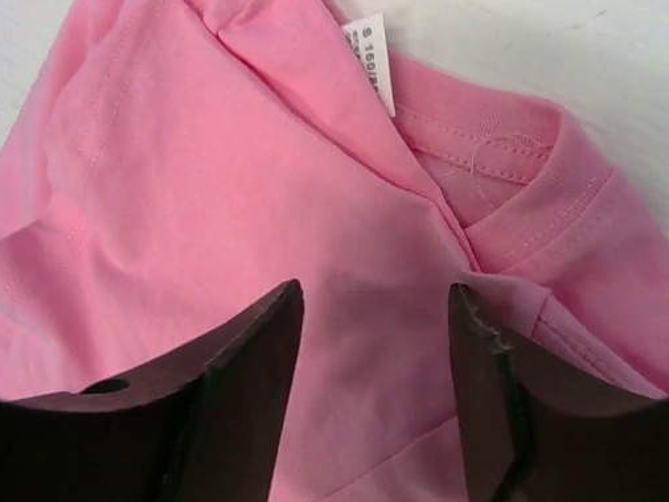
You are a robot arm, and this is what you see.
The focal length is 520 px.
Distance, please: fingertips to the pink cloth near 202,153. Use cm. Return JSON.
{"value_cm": 8.1}

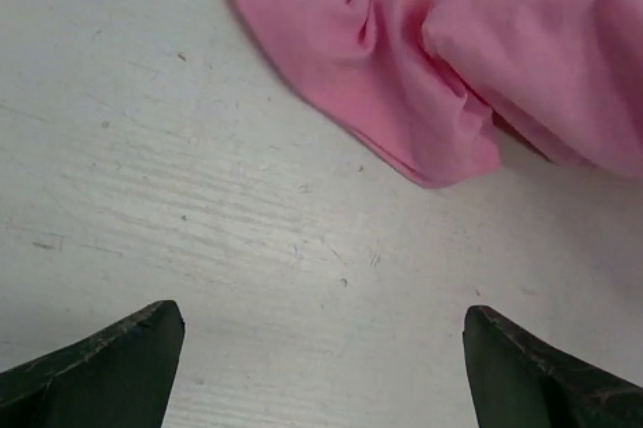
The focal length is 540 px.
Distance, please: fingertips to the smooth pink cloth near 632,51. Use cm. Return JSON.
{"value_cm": 18.8}

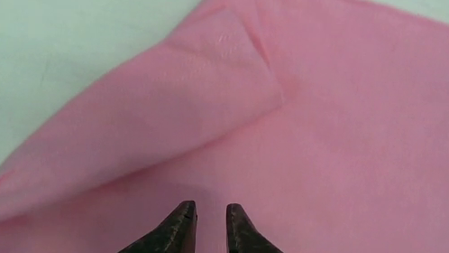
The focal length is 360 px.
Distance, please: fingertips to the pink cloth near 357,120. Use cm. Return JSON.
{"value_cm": 9.2}

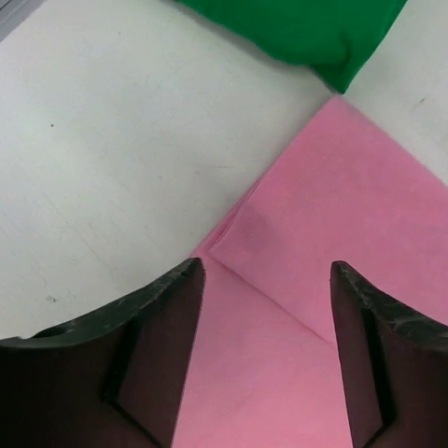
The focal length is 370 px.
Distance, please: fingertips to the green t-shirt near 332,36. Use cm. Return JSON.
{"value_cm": 14.5}

